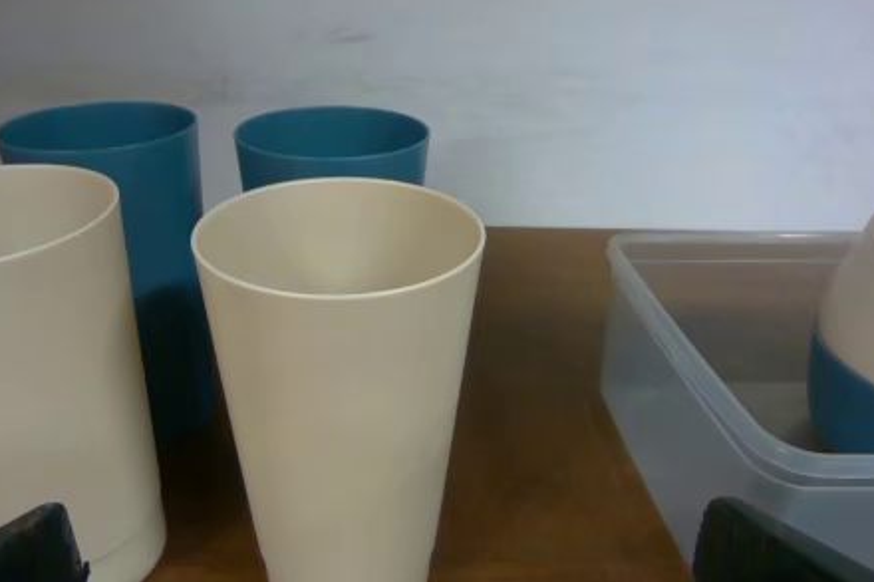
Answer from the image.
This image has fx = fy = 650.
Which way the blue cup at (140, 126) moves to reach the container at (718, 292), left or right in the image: right.
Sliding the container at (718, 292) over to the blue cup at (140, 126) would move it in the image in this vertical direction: up.
